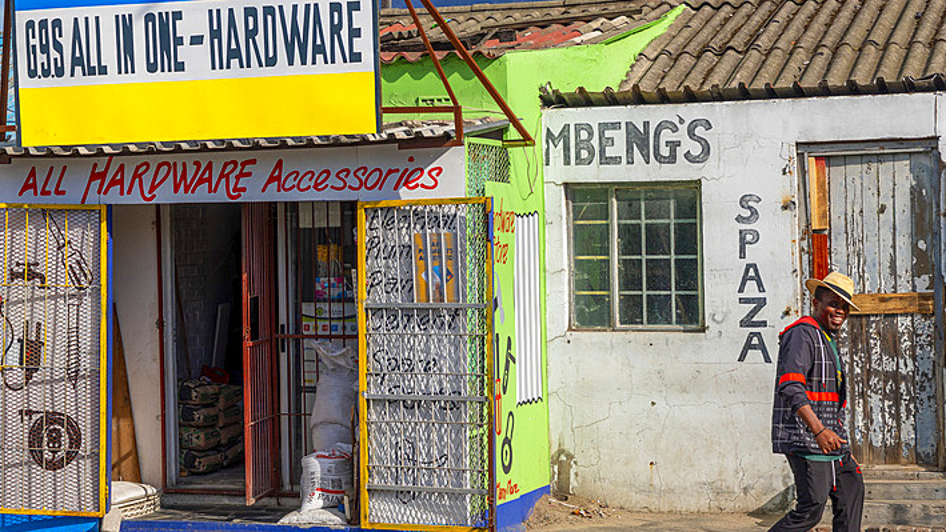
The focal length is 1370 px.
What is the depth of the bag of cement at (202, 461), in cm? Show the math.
Edge pixels: (181, 461), (223, 461)
Actual size ≈ 33.8 cm
Size in the image = 223 − 181 = 42 px
Distance = focal length × actual size / size in the image = 1370 × 33.8 / 42 = 1102.5 cm
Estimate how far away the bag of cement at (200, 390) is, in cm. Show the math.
Edge pixels: (179, 390), (220, 394)
Actual size ≈ 32.8 cm
Size in the image = √((220 − 179)² + (394 − 390)²) = 41 px
Distance = focal length × actual size / size in the image = 1370 × 32.8 / 41 = 1096.0 cm
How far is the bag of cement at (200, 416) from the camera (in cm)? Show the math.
Edge pixels: (180, 415), (218, 416)
Actual size ≈ 30.6 cm
Size in the image = √((218 − 180)² + (416 − 415)²) = 38 px
Distance = focal length × actual size / size in the image = 1370 × 30.6 / 38 = 1103.2 cm
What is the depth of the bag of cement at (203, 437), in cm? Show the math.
Edge pixels: (180, 438), (221, 439)
Actual size ≈ 32.8 cm
Size in the image = √((221 − 180)² + (439 − 438)²) = 41 px
Distance = focal length × actual size / size in the image = 1370 × 32.8 / 41 = 1096.0 cm
